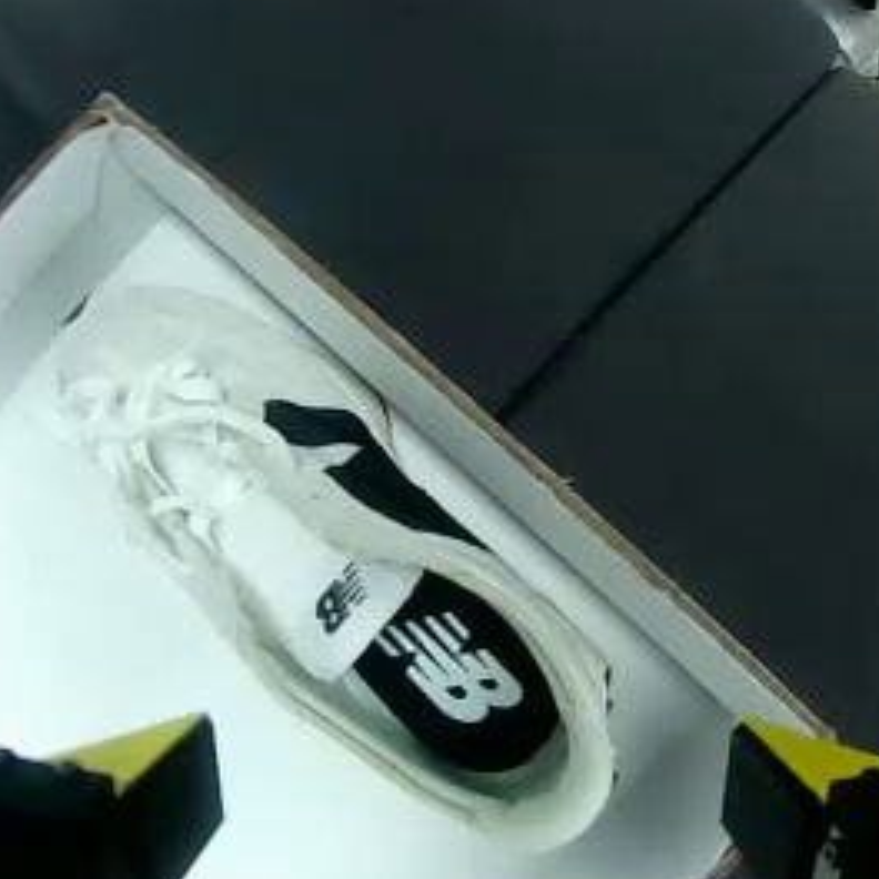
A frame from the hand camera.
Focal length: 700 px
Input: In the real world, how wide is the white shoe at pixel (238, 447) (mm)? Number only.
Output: 85
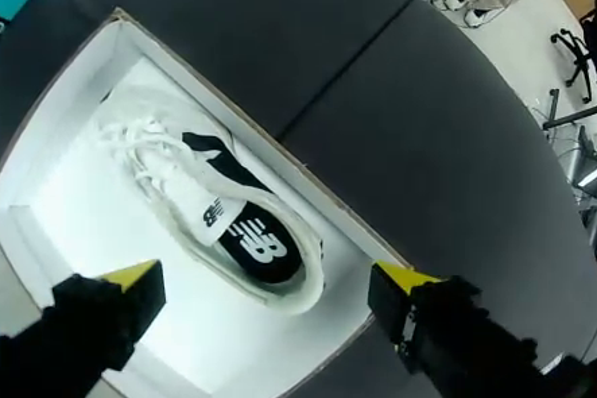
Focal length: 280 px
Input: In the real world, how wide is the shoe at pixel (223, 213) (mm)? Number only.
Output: 84
